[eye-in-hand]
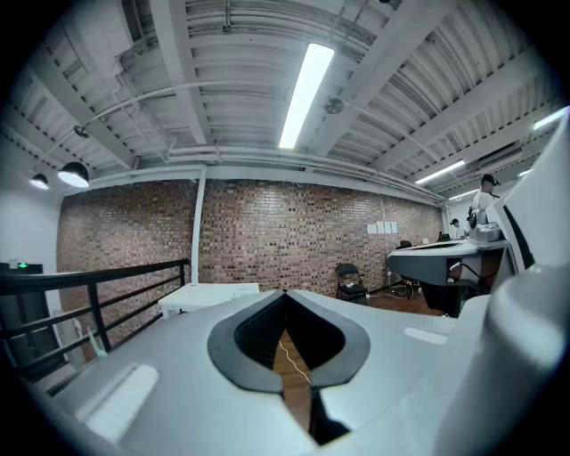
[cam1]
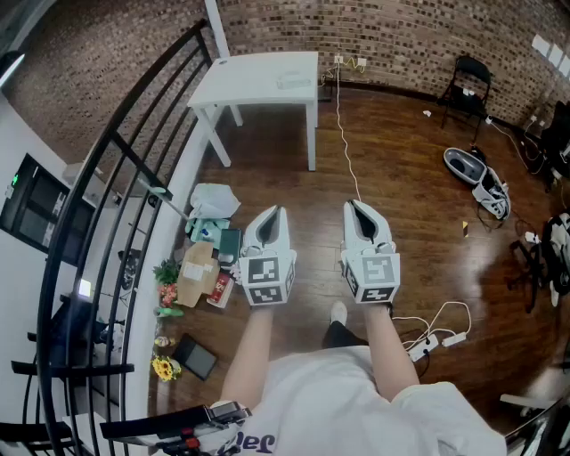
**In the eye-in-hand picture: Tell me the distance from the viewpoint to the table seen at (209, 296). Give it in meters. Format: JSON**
{"value_m": 0.93}

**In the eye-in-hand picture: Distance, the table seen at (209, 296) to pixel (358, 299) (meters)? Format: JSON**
{"value_m": 2.68}

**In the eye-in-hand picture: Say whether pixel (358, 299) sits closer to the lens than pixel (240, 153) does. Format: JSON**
{"value": false}

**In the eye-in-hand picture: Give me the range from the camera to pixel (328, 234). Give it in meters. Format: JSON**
{"value_m": 2.46}

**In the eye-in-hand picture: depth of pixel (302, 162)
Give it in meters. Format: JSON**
{"value_m": 2.15}

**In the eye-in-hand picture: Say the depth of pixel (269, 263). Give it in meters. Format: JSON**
{"value_m": 2.12}

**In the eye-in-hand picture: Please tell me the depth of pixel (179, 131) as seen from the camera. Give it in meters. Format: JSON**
{"value_m": 1.51}

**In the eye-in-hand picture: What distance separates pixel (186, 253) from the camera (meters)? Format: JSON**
{"value_m": 1.81}

